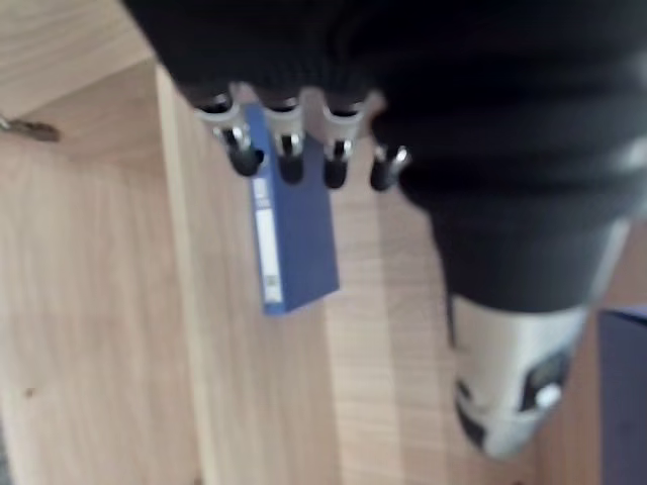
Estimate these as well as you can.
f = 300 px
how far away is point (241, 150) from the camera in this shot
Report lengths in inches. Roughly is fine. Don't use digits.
six inches

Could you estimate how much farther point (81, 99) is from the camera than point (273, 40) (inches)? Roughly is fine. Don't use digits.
twelve inches

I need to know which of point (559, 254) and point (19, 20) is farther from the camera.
point (19, 20)

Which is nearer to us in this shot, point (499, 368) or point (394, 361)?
point (499, 368)

